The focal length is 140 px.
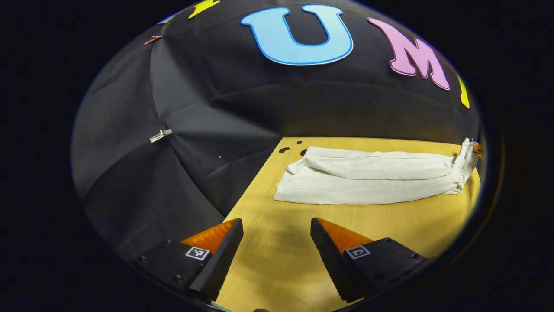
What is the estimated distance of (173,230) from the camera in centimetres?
47.4

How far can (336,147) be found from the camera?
50.2 cm

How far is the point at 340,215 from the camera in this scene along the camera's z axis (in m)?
0.255

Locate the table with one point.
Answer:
(277, 269)

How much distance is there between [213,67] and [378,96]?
0.615 metres

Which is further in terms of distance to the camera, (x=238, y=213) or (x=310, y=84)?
(x=310, y=84)

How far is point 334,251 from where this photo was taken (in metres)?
0.076

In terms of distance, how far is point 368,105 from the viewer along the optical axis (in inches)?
14.98

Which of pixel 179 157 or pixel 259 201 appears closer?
pixel 259 201

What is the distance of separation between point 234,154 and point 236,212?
1.275 feet

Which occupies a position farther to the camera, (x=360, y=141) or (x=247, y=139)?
(x=247, y=139)

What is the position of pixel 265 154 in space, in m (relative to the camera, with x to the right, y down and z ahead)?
(-0.056, -0.022, 0.671)

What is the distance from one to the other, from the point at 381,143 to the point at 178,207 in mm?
988

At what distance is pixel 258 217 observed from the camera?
298mm

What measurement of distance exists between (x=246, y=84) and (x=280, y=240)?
546 mm

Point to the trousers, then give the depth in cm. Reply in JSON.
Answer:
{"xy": [368, 180], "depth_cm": 31.6}

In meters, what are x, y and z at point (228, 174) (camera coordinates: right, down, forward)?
(-0.247, 0.094, 0.669)

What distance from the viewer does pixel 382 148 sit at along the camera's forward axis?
42.2 centimetres

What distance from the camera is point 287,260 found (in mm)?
190
